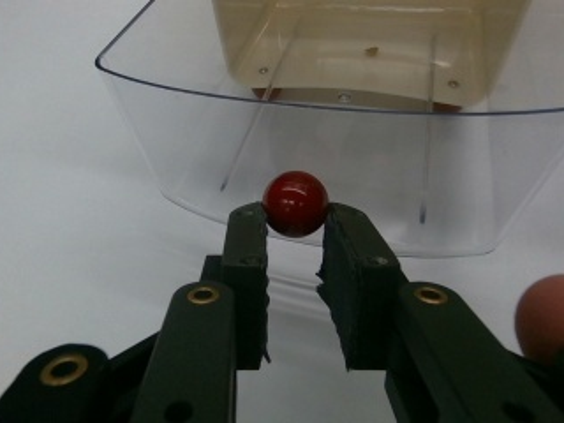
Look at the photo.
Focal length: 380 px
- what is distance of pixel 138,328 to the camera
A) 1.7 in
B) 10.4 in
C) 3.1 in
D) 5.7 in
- D)
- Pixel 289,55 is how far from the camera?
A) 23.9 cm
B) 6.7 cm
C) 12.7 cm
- A)
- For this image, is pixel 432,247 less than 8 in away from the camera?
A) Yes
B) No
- A)
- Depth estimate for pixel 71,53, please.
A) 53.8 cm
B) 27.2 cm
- B)
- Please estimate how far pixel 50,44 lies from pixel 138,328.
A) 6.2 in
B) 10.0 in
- B)
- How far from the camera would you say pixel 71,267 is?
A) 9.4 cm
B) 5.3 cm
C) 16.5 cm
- C)
